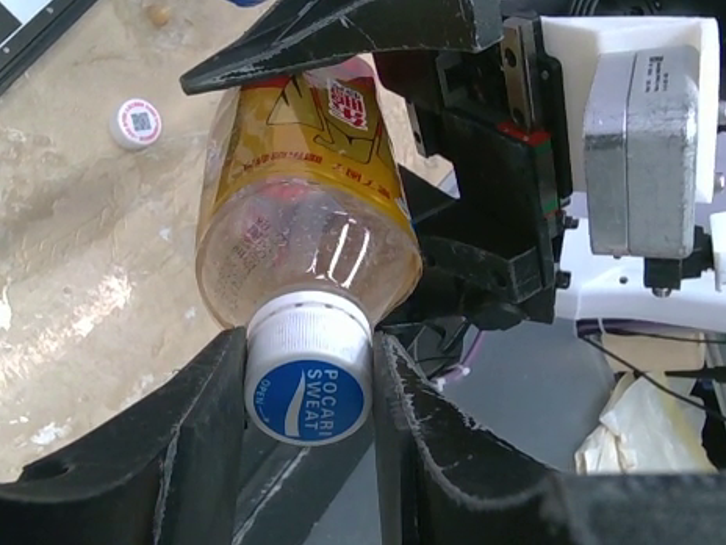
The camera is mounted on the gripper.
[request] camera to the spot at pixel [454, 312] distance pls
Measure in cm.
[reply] 50.7 centimetres.
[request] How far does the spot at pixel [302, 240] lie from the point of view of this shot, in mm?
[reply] 163 millimetres.
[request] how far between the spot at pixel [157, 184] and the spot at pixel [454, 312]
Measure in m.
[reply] 0.258 metres.
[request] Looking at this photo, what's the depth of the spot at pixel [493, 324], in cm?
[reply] 47.1 centimetres.
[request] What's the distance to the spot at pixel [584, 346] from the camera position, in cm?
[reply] 81.8 centimetres.
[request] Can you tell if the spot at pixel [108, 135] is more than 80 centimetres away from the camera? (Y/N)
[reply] N.
